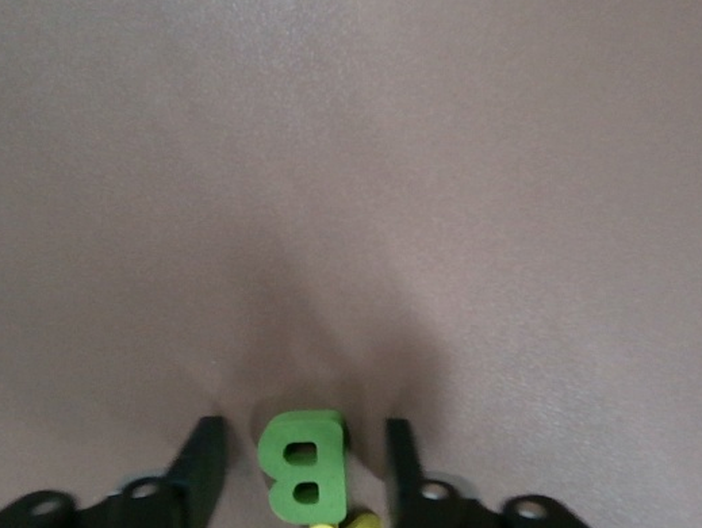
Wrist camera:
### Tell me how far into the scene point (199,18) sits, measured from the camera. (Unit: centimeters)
roughly 14.5 centimeters

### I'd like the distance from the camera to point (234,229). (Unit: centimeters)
roughly 15.1 centimeters

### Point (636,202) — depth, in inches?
roughly 5.8 inches

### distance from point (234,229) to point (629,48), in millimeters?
roughly 120 millimeters

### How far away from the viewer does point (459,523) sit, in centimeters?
roughly 10.6 centimeters

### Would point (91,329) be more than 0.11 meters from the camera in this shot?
yes

